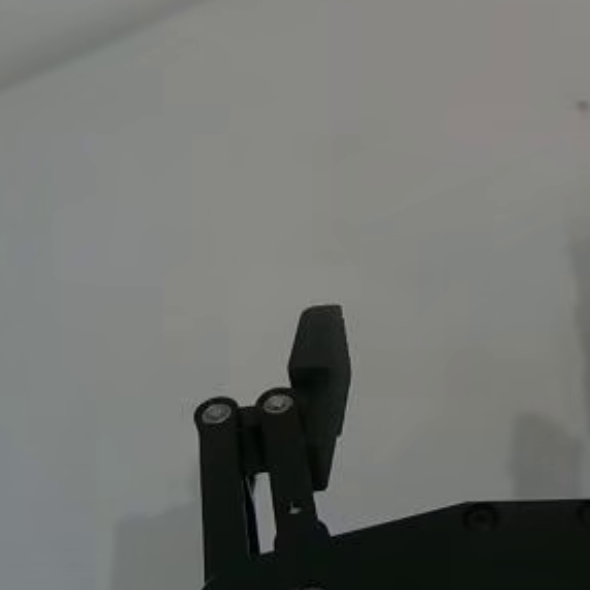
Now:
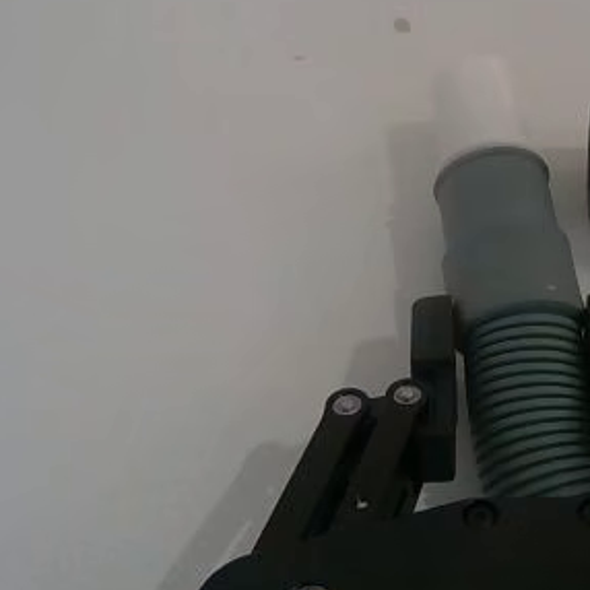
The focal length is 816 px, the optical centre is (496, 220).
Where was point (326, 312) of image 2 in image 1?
[542, 357]
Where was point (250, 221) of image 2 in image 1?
[500, 294]
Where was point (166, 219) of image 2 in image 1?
[447, 286]
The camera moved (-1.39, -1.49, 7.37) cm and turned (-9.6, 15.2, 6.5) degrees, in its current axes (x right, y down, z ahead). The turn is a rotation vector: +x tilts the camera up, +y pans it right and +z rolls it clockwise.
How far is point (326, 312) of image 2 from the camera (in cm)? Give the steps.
In image 1: (542, 357)
Lens distortion: small
Without the rotation = (542, 357) rotated by (9.6, -15.2, -6.5) degrees = (331, 226)
Shift in y = 226 - 312 = -86 px
Pixels from centre = 226 - 220 = 6 px
Depth = (focal length × move down - pixels from centre × move ahead) / shift = (816 × (-1.49) - 6 × 7.37) / (-86) = (-1215.84 - 44.22) / (-86) = -1260.06 / (-86) = 14.7 cm
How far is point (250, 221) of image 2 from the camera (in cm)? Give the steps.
In image 1: (500, 294)
Lens distortion: small
Without the rotation = (500, 294) rotated by (9.6, -15.2, -6.5) degrees = (280, 168)
Shift in y = 168 - 221 = -53 px
Pixels from centre = 168 - 220 = -52 px
Depth = (focal length × move down - pixels from centre × move ahead) / shift = (816 × (-1.49) - (-52) × 7.37) / (-53) = (-1215.84 - (-383.24)) / (-53) = -832.6 / (-53) = 15.7 cm
